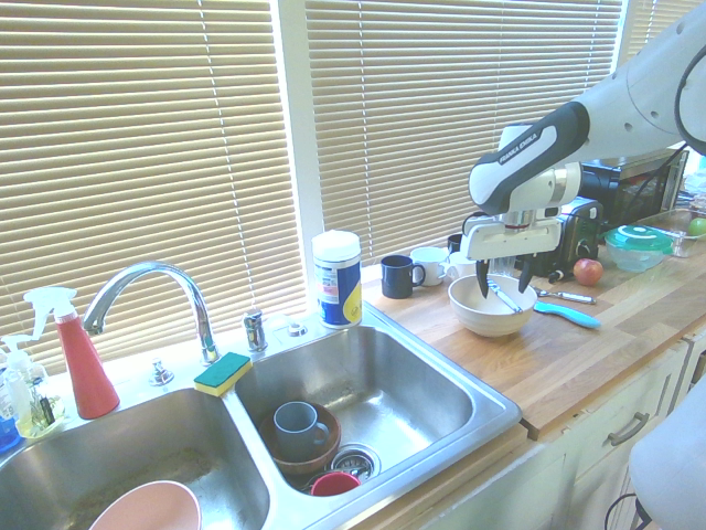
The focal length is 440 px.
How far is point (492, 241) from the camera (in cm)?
83.8
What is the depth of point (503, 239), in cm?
84.1
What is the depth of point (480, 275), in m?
0.884
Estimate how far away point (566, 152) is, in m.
0.533
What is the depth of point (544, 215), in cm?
81.5
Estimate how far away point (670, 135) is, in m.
0.461
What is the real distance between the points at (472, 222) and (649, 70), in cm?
41.6
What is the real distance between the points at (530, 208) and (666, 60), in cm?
30.3
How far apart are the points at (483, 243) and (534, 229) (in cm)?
10.5
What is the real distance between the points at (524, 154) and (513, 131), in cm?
17.8
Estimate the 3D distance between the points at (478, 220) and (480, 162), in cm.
16.6
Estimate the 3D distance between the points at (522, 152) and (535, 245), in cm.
31.9
